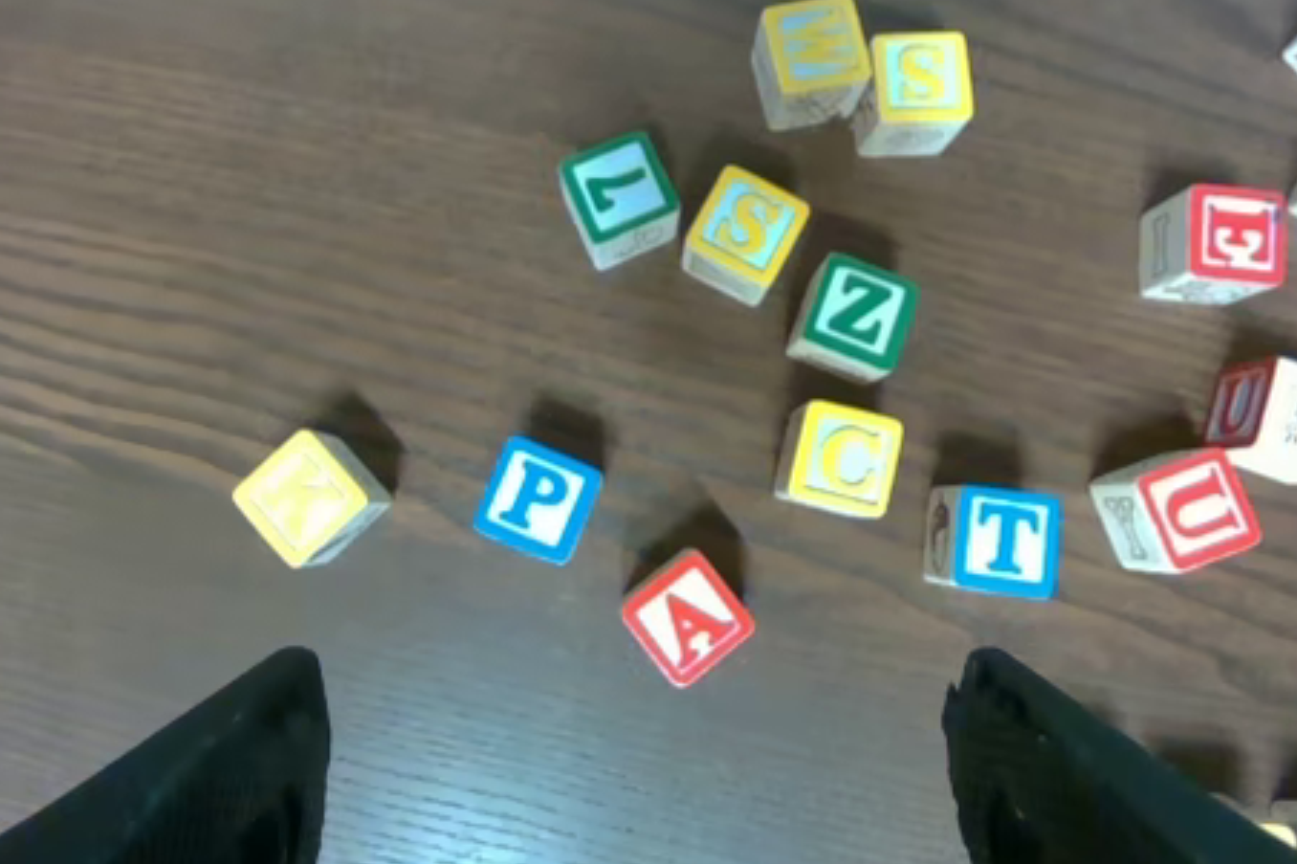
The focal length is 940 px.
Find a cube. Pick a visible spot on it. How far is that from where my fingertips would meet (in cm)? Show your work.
Where the fingertips would meet: pixel (620, 704), depth ≈ 9.5 cm
Cube: pixel (684, 615), depth ≈ 27.2 cm
Ahead = object depth − fingertip depth = 27.2 − 9.5 = 17.7 cm
Right of the fingertips ≈ 1.7 cm
Down from the fingertips ≈ 3.6 cm
Distance = √(ahead² + right² + down²) = √(17.7² + 1.7² + 3.6²) = 18.1 cm
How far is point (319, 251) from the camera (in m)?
0.320
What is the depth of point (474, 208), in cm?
32.2
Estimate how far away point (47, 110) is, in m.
0.328
